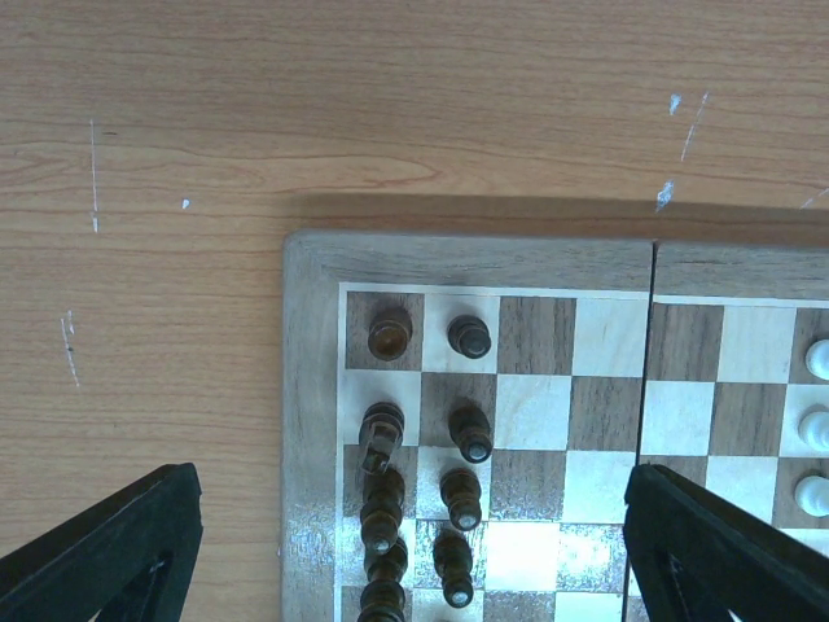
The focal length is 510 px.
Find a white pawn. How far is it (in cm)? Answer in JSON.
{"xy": [819, 353], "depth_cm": 19.6}
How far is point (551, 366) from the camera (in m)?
0.199
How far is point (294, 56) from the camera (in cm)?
21.0
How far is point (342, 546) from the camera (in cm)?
20.7
